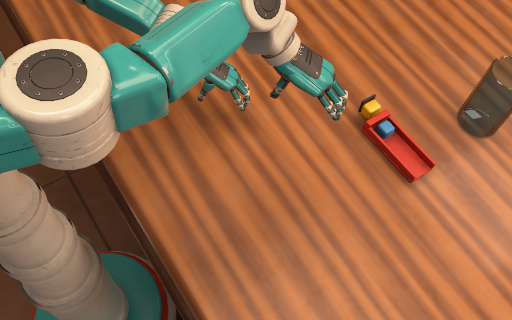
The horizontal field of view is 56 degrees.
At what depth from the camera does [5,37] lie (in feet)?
6.588

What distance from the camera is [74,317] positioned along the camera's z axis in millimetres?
1049

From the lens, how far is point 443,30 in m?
1.089

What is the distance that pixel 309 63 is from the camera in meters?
0.520

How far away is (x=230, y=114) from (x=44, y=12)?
1.590 feet

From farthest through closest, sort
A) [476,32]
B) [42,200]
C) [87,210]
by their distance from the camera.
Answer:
1. [87,210]
2. [476,32]
3. [42,200]

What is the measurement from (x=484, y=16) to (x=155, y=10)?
79.8cm

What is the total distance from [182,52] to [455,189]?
2.140ft

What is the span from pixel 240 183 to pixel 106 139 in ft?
1.565

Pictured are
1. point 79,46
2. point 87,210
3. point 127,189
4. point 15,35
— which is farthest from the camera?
point 15,35

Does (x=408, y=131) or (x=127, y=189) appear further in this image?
(x=408, y=131)

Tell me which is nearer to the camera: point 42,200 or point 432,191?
point 42,200

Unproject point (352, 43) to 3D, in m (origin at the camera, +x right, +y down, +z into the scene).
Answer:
(0.211, -0.255, 1.051)

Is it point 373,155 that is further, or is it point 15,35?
point 15,35

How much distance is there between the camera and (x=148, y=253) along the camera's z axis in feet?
2.773

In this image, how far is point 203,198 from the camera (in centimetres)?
83.7

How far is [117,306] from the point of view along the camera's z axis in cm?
120.5

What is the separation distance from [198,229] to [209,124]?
21.6 centimetres

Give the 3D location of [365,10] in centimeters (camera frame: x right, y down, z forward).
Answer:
(25.2, -34.5, 110.8)

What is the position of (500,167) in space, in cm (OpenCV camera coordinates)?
(46.1, 1.4, 90.7)

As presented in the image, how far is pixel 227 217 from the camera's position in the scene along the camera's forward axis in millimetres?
822

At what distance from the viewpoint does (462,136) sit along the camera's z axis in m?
0.939

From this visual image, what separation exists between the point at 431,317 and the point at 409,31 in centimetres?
63.1
